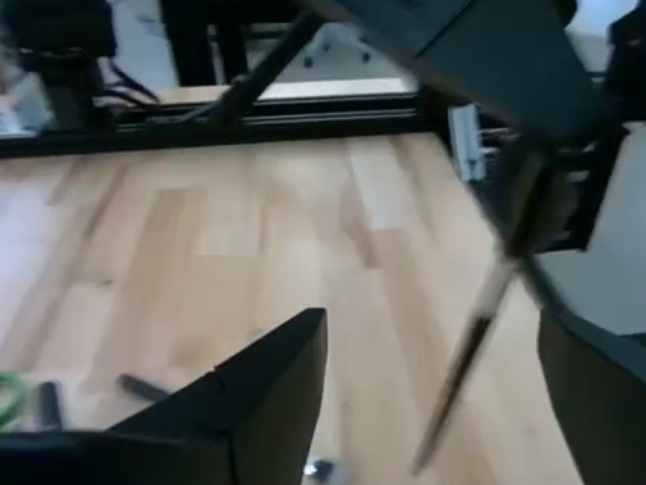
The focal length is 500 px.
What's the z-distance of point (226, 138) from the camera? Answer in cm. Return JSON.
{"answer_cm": 52.3}
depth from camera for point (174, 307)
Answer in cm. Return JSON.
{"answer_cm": 33.4}
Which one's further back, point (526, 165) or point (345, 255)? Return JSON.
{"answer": "point (345, 255)"}
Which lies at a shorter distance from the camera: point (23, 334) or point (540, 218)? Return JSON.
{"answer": "point (540, 218)"}
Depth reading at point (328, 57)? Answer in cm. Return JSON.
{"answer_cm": 344.7}
